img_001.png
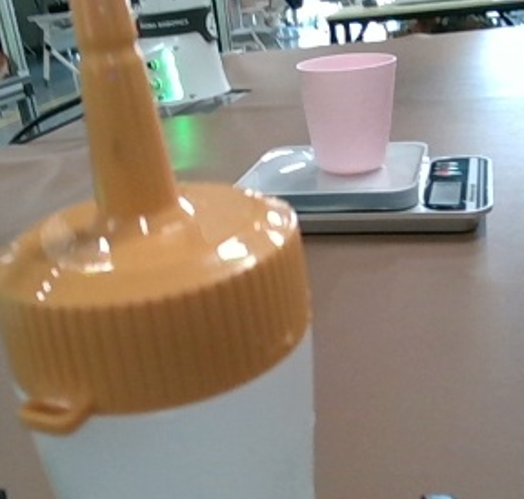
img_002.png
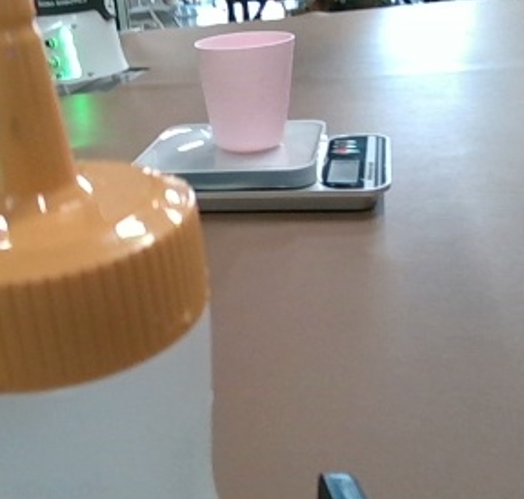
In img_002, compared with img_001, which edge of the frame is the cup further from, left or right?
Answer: right
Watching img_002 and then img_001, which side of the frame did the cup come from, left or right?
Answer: left
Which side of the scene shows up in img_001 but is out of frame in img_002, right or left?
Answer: left
